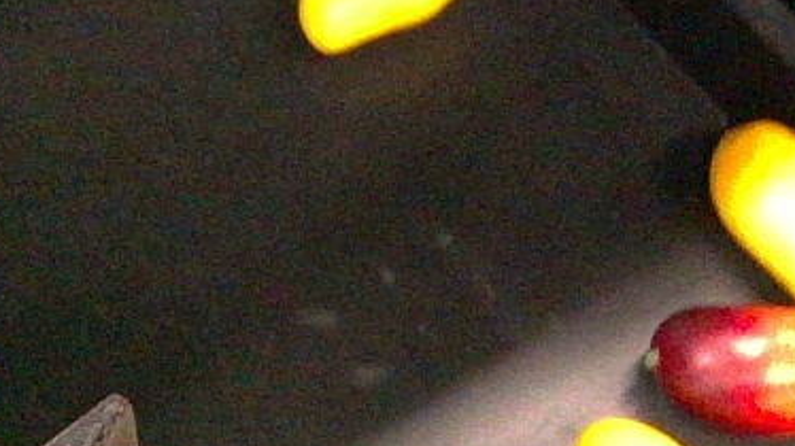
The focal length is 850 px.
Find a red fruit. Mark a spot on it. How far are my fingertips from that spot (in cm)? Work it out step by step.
Where the fingertips would meet: pixel (479, 433), depth ≈ 10.0 cm
Red fruit: pixel (759, 370), depth ≈ 39.8 cm
Ahead = object depth − fingertip depth = 39.8 − 10.0 = 29.8 cm
Right of the fingertips ≈ 15.6 cm
Down from the fingertips ≈ 3.7 cm
Straight-line distance = √(ahead² + right² + down²) = √(29.8² + 15.6² + 3.7²) = 33.8 cm
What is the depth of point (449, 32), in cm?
56.5
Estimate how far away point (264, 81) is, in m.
0.549
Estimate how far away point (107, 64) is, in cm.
55.8
